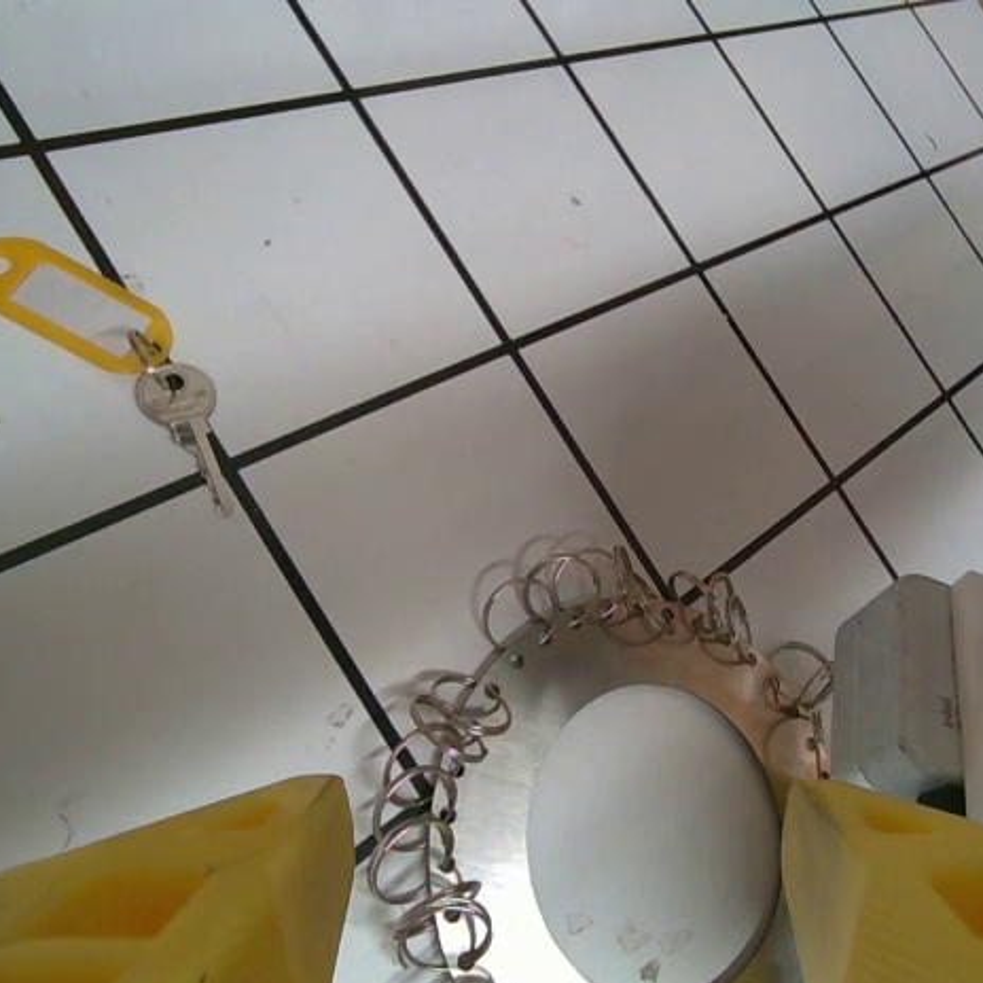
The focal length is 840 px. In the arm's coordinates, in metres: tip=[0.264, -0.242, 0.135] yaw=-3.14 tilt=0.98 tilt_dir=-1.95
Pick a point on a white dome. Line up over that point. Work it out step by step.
White dome: at (655, 848)
Spot straight below the gripper: (303, 851)
Gap right in the picture ≈ 0.099 m
Gap up in the picture ≈ 0.002 m
Picture right, in the arm's axes = (cos(yaw), sin(yaw)) = (cos(-3.14), sin(-3.14)) = (-1.000, -0.002)
Picture up, in the arm's axes = (-sin(yaw), cos(yaw)) = (0.002, -1.000)
Move = gap right × picture right + gap up × picture up = 0.099 × (-1.000, -0.002) + 0.002 × (0.002, -1.000) = (-0.099, -0.002) m
New position = tip + move = (0.264, -0.242) + (-0.099, -0.002) = (0.165, -0.244) m
Length of the move = √((-0.099)² + (-0.002)²) = 0.099 m
Lined up to begin with (within 0.02 m)? 0.099 ≥ 0.02, so no
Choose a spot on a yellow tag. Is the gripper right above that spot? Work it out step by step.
Yellow tag: at (68, 301)
Spot straight below the gripper: (303, 851)
Gap right in the picture ≈ -0.076 m
Gap up in the picture ≈ 0.126 m
Picture right, in the arm's axes = (cos(yaw), sin(yaw)) = (cos(-3.14), sin(-3.14)) = (-1.000, -0.002)
Picture up, in the arm's axes = (-sin(yaw), cos(yaw)) = (0.002, -1.000)
Move = gap right × picture right + gap up × picture up = -0.076 × (-1.000, -0.002) + 0.126 × (0.002, -1.000) = (0.076, -0.126) m
New position = tip + move = (0.264, -0.242) + (0.076, -0.126) = (0.340, -0.368) m
Length of the move = √(0.076² + (-0.126)²) = 0.147 m
Lined up (within 0.02 m)? 0.147 ≥ 0.02, so no
